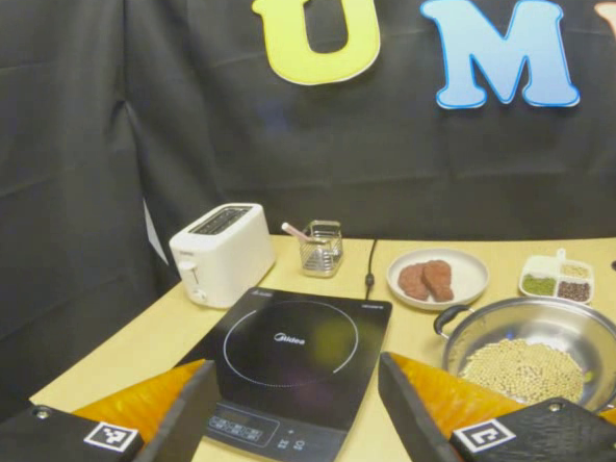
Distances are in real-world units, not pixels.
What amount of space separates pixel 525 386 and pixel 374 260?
1.683 feet

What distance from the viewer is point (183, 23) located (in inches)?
32.42

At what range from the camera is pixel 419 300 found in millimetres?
613

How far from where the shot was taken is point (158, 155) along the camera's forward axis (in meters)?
1.049

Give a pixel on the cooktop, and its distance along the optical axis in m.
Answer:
[300,339], 0.510 m

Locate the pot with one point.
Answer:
(571, 323)

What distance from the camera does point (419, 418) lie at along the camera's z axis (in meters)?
0.096

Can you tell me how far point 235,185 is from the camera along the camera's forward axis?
1.020 m

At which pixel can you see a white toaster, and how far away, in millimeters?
(220, 253), 640 millimeters

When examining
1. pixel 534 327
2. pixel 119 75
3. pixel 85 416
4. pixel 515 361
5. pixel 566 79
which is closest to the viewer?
pixel 85 416

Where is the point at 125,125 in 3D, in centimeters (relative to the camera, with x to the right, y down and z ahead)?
(-64.6, -40.9, 99.2)

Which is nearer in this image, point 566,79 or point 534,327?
point 534,327

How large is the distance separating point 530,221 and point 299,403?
0.781 metres

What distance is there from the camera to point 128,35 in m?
0.889

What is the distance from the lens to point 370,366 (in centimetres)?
43.7

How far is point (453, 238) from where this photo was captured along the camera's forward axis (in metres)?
0.875

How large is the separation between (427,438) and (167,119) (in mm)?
1153

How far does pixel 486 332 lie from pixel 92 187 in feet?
3.781

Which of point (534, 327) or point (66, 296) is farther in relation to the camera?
point (66, 296)

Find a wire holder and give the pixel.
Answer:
[322, 248]

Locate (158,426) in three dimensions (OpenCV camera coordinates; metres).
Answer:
(-0.051, 0.081, 0.090)
